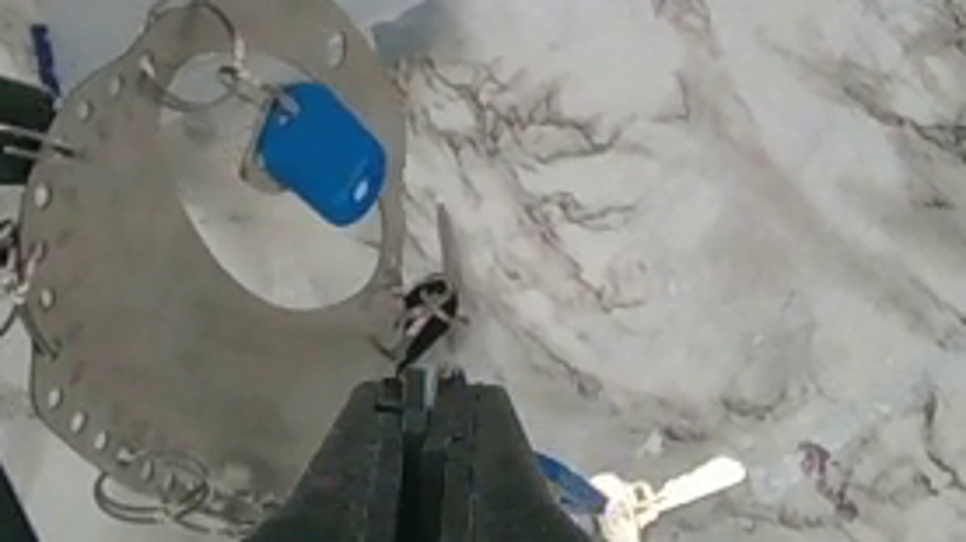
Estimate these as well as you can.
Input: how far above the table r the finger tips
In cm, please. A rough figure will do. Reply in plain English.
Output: The drop is 25cm.
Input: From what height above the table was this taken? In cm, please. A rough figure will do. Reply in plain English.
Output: The camera is at 39cm.
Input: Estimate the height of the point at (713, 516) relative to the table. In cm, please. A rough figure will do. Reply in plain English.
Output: It's 0cm up.
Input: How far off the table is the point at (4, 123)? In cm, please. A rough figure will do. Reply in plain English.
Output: It's 22cm up.
